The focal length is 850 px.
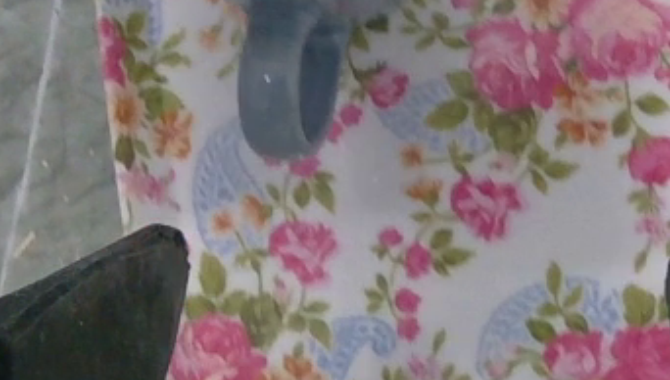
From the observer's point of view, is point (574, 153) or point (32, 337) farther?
point (574, 153)

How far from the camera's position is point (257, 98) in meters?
0.18

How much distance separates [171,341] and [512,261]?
11.6 centimetres

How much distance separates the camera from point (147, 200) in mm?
250

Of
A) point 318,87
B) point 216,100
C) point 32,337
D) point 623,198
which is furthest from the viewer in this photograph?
point 216,100

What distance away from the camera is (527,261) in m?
0.23

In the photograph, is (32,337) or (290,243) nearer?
(32,337)

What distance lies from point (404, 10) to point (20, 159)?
0.407ft

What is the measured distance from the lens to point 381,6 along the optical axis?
23.8 centimetres

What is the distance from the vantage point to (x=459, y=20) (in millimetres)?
242

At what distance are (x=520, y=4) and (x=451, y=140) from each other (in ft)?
0.14

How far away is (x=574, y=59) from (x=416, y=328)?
89 mm

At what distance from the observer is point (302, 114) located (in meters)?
0.19

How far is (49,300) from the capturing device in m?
0.11

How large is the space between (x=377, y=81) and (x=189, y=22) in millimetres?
60

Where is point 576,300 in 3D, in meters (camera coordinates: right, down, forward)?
(0.068, 0.031, 0.232)

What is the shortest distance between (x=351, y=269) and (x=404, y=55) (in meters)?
0.06

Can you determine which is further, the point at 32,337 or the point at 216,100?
the point at 216,100

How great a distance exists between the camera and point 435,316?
0.786 feet

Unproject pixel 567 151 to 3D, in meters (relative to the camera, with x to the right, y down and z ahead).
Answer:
(0.066, -0.011, 0.234)

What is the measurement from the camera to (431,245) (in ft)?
0.79

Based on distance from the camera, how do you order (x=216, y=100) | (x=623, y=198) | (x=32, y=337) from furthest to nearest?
1. (x=216, y=100)
2. (x=623, y=198)
3. (x=32, y=337)

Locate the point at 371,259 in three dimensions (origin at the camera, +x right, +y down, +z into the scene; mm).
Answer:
(11, 20, 244)
